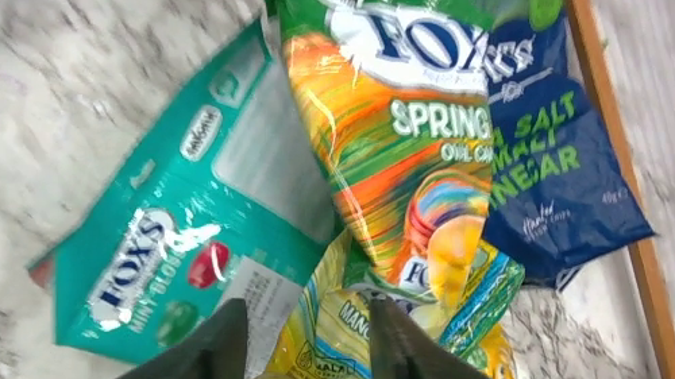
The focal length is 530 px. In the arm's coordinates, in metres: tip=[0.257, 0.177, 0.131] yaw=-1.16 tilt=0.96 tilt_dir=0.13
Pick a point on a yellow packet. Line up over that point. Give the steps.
Yellow packet: at (334, 339)
Where the gripper would land: (300, 305)
Gap right in the image ≈ 0.010 m
Gap up in the image ≈ -0.010 m
Image right, in the arm's axes = (cos(yaw), sin(yaw)) = (cos(-1.16), sin(-1.16)) = (0.399, -0.917)
Image up, in the arm's axes = (-sin(yaw), cos(yaw)) = (0.917, 0.399)
Move = gap right · image right + gap up · image up = 0.010 · (0.399, -0.917) + (-0.010) · (0.917, 0.399) = (-0.005, -0.013) m
Goal = tip + move = (0.257, 0.177) + (-0.005, -0.013) = (0.252, 0.164) m
Length of the move = √((-0.005)² + (-0.013)²) = 0.014 m
Already lined up (within 0.02 m)? 0.014 < 0.02, so yes
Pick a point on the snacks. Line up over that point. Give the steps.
Snacks: at (398, 159)
Where the gripper would land: (300, 305)
Gap right in the image ≈ 0.025 m
Gap up in the image ≈ 0.043 m
Image right, in the arm's axes = (cos(yaw), sin(yaw)) = (cos(-1.16), sin(-1.16)) = (0.399, -0.917)
Image up, in the arm's axes = (-sin(yaw), cos(yaw)) = (0.917, 0.399)
Move = gap right · image right + gap up · image up = 0.025 · (0.399, -0.917) + 0.043 · (0.917, 0.399) = (0.049, -0.006) m
Goal = tip + move = (0.257, 0.177) + (0.049, -0.006) = (0.306, 0.171) m
Length of the move = √(0.049² + (-0.006)²) = 0.049 m
Already lined up (within 0.02 m)? 0.049 ≥ 0.02, so no
